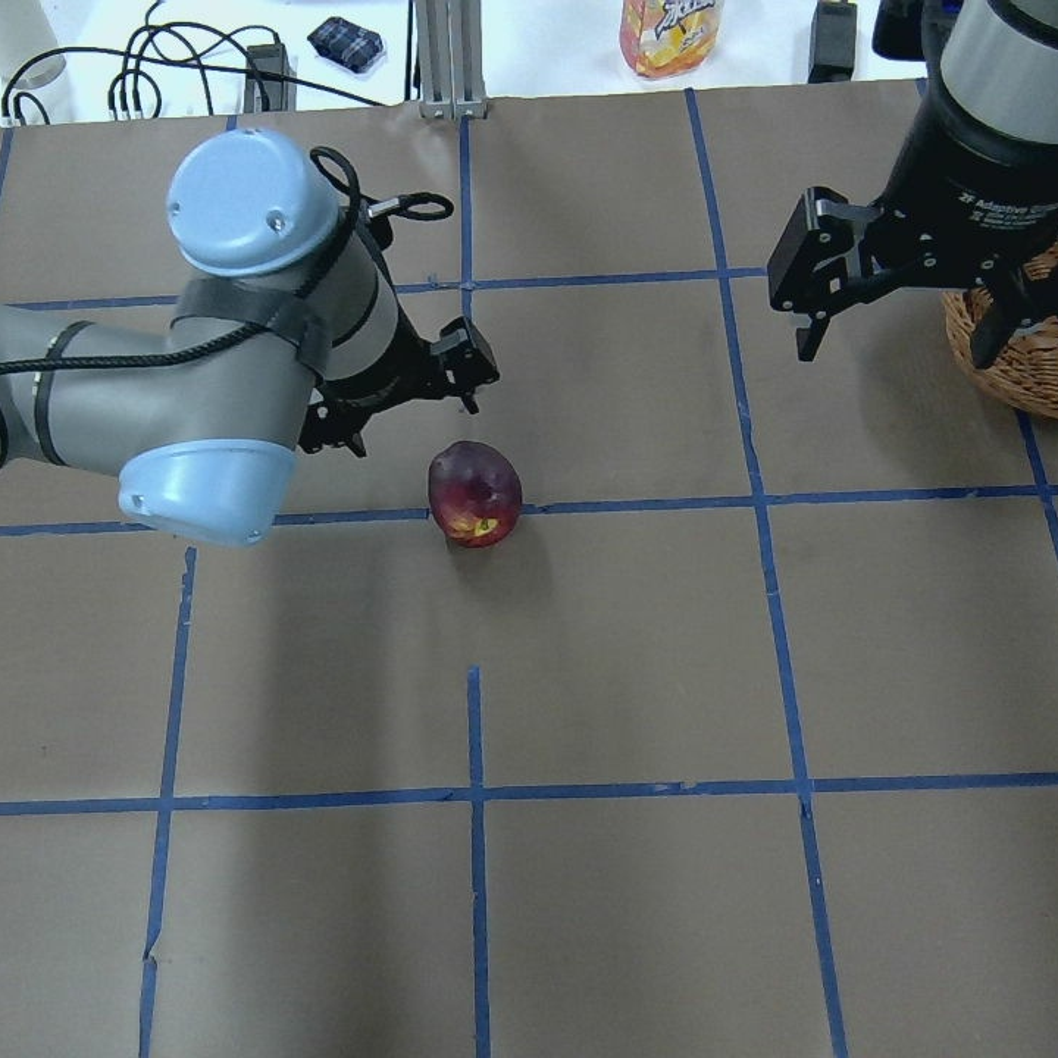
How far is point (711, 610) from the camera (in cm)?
83.7
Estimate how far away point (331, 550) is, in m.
0.873
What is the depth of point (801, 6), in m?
1.215
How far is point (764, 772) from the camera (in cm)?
78.1
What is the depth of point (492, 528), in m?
0.840
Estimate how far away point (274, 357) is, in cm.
48.9
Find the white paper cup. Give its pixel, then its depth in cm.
(13, 33), 116.9 cm
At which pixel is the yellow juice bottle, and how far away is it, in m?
(659, 38), 1.139 m
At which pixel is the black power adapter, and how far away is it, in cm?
(832, 56), 113.7 cm
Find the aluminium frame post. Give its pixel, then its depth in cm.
(451, 80), 102.5 cm
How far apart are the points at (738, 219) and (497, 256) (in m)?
0.234
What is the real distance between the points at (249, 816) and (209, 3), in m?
1.015
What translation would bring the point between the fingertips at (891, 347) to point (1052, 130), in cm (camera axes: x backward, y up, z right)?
17.5, 5.0, -1.6
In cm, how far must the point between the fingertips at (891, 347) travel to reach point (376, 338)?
28.5
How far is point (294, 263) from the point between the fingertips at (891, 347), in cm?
32.1
